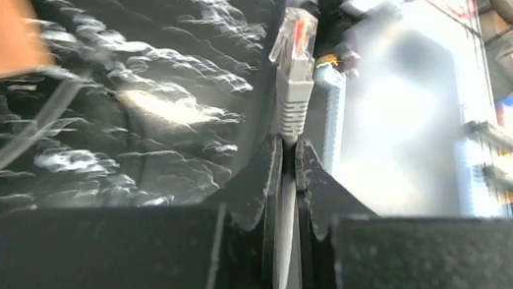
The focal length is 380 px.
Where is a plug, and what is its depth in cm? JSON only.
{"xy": [295, 69], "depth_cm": 12.3}
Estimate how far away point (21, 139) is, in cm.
40.5
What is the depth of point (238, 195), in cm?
8.7
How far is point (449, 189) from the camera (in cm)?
77.2
